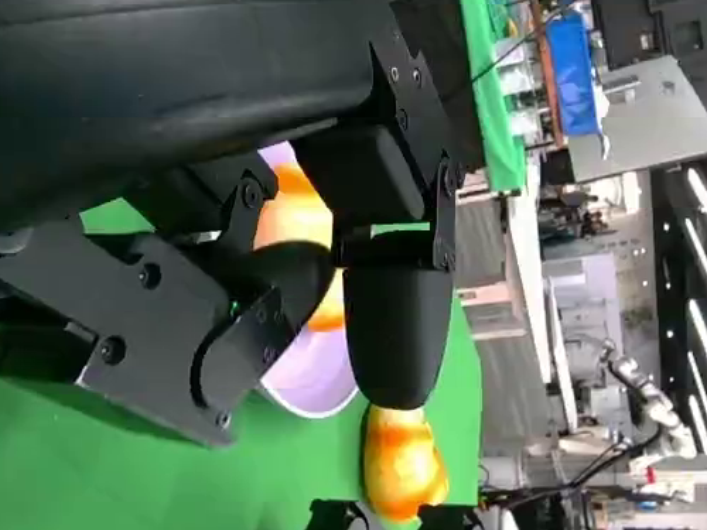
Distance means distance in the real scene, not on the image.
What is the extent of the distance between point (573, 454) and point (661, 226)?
310.1 centimetres

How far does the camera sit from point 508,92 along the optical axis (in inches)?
41.53

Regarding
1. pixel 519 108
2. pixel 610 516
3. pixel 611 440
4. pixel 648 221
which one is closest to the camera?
pixel 519 108

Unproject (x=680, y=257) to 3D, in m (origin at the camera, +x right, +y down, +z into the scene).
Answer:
(2.887, -0.062, 4.741)

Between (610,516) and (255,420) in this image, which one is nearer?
(255,420)

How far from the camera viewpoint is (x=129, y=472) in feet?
0.68

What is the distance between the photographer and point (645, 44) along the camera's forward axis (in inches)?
86.03

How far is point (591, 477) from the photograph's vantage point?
247.5 centimetres

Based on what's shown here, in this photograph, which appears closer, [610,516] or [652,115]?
[652,115]

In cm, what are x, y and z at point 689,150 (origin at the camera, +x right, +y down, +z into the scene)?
(81.6, -28.0, 129.9)

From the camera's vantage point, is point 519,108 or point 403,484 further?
point 519,108

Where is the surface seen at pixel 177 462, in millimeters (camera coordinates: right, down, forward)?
(-72, 81, 232)

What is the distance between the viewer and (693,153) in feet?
4.24

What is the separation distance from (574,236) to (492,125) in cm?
428.1

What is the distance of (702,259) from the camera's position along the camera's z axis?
4.65 meters

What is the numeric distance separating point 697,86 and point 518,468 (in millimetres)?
1841

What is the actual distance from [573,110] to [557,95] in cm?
4.7

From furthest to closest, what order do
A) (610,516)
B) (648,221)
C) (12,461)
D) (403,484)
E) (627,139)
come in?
1. (648,221)
2. (610,516)
3. (627,139)
4. (403,484)
5. (12,461)

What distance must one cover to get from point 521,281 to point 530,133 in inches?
14.57

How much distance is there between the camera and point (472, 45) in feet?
3.18

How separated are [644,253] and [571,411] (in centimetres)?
261.2

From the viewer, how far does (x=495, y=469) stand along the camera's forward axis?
2617 millimetres

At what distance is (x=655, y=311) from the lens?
4868mm
